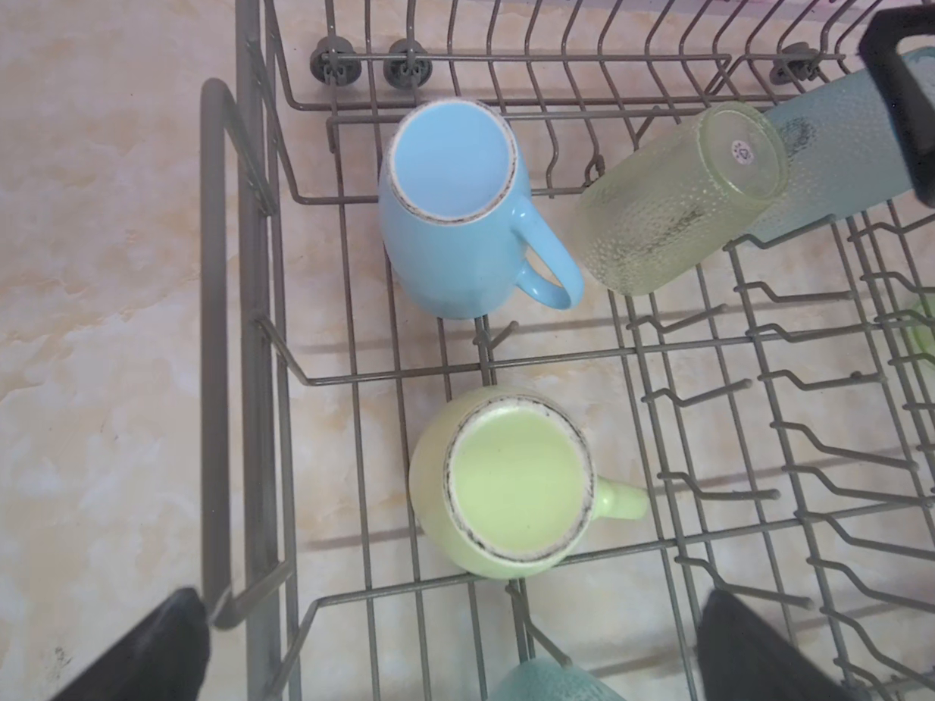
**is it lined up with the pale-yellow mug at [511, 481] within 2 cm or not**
nope

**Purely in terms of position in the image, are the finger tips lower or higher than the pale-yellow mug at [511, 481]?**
In the image, the finger tips appear lower than the pale-yellow mug at [511, 481].

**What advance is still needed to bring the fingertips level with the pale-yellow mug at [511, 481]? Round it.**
The axial distance from the jaws to the pale-yellow mug at [511, 481] is 8 cm.

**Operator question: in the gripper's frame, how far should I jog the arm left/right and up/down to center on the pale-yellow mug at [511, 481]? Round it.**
The in-plane displacement from the gripper axis to the pale-yellow mug at [511, 481] amounts to 3 cm to the right and 4 cm down.

